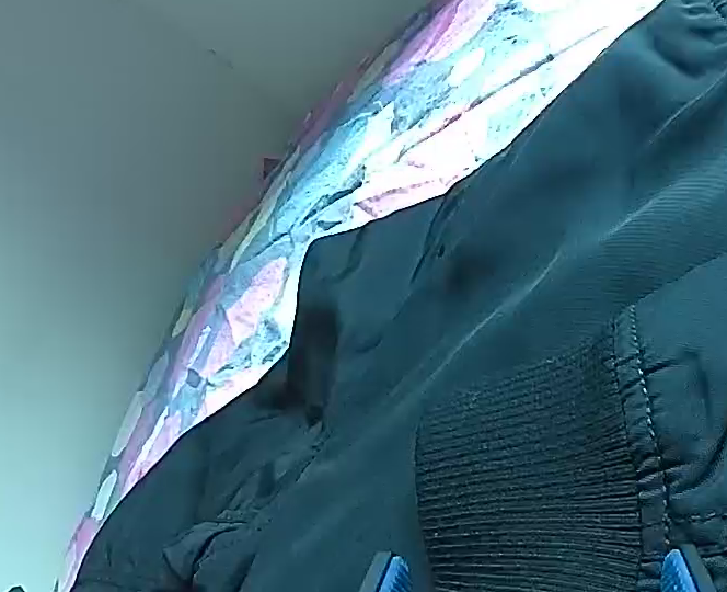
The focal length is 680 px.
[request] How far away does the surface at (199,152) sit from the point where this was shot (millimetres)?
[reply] 1246 millimetres
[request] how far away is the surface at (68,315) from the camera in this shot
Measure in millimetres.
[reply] 1083 millimetres
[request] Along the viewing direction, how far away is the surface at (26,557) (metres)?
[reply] 0.96 metres
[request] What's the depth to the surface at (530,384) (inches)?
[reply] 6 inches
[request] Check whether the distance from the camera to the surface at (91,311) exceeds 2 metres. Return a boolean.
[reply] false
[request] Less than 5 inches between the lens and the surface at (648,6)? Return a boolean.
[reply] false
